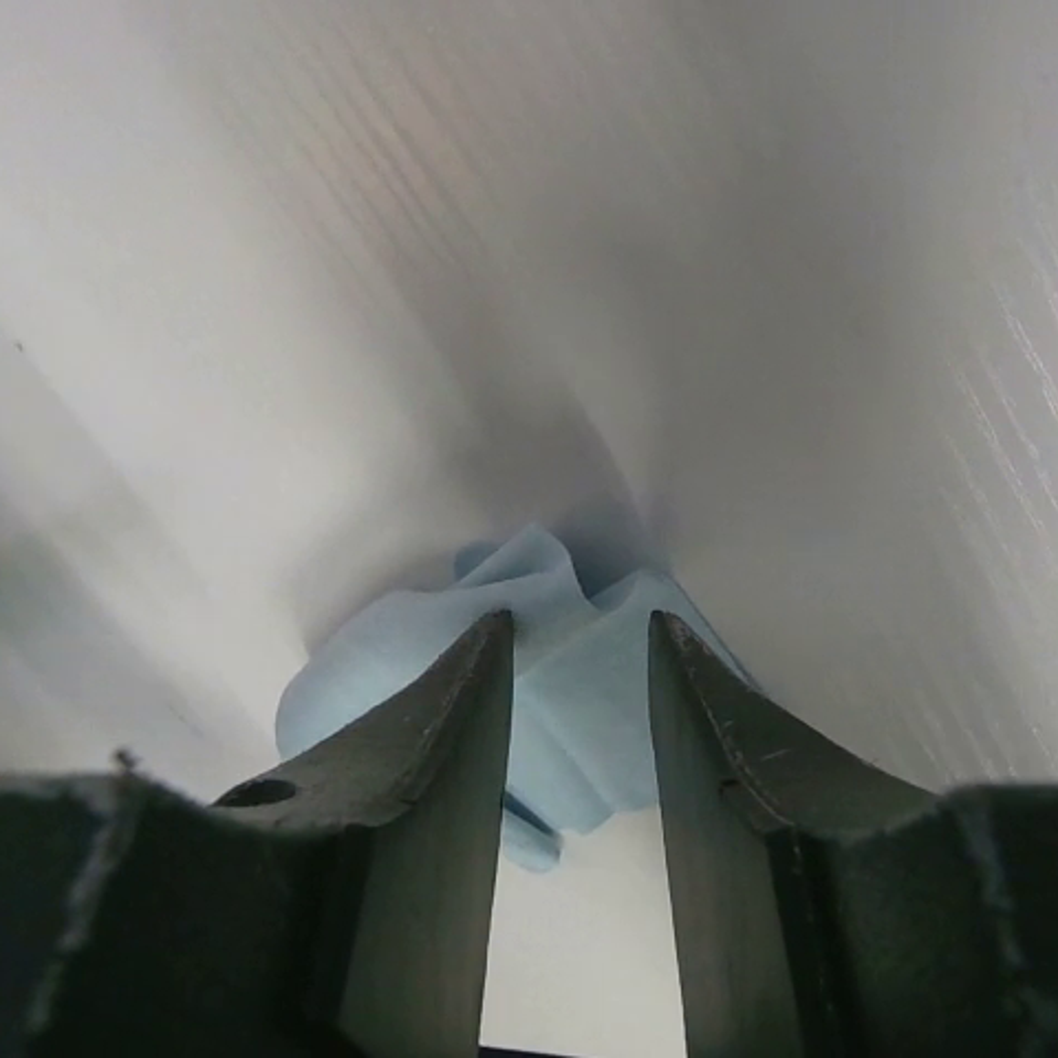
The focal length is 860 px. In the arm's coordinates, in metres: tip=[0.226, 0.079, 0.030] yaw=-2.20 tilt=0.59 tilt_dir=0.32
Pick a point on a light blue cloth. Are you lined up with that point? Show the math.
Light blue cloth: at (583, 750)
Spot straight below the gripper: (619, 558)
Offset right in the picture ≈ -0.006 m
Offset up in the picture ≈ -0.053 m
Picture right, in the arm's axes = (cos(yaw), sin(yaw)) = (cos(-2.20), sin(-2.20)) = (-0.589, -0.808)
Picture up, in the arm's axes = (-sin(yaw), cos(yaw)) = (0.808, -0.589)
Move = offset right × picture right + offset up × picture up = -0.006 × (-0.589, -0.808) + (-0.053) × (0.808, -0.589) = (-0.039, 0.036) m
Target = tip + move = (0.226, 0.079) + (-0.039, 0.036) = (0.187, 0.115) m
Distance to move = √((-0.039)² + 0.036²) = 0.053 m
Lined up (within 0.02 m)? 0.053 ≥ 0.02, so no
